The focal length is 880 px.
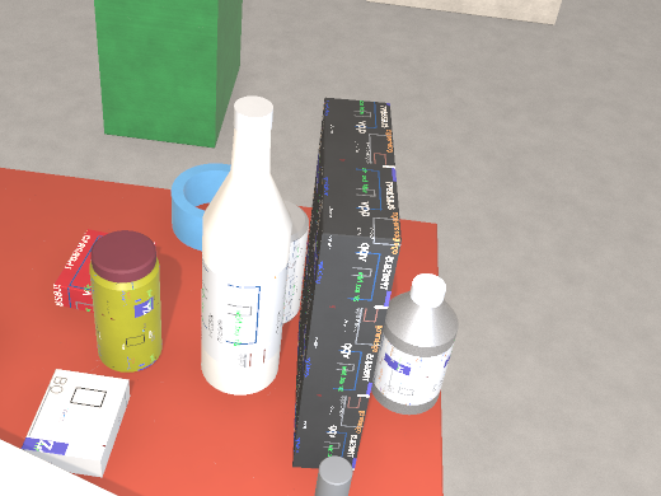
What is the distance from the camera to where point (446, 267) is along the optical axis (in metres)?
2.002

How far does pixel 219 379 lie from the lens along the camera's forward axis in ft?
2.741

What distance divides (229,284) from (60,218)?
346mm

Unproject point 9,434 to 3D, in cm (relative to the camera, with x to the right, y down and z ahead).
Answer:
(-28.6, 16.6, 78.5)

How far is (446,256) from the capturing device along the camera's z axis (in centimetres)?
203.1

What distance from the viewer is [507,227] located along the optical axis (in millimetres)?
2133

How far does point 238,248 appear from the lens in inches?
28.32

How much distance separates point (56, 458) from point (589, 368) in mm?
1314

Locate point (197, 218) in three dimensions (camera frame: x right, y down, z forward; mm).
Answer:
(-144, -32, 957)

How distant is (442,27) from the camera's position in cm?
286.5

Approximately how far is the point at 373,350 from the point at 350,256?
100 mm

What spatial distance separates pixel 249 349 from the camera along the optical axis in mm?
802

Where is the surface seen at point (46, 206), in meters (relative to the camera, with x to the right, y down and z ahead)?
(-0.329, -0.048, 1.016)

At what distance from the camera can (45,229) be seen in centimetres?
98.7

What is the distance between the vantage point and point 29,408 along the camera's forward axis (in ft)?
2.648
